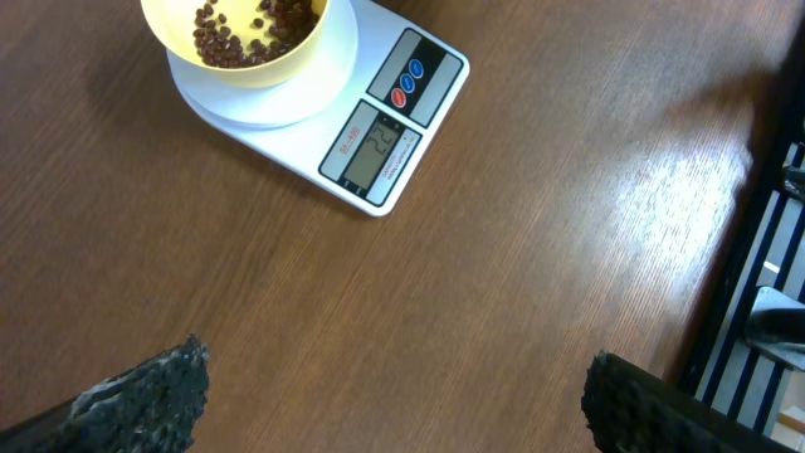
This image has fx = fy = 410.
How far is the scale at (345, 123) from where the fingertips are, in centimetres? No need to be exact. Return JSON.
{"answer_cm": 25}
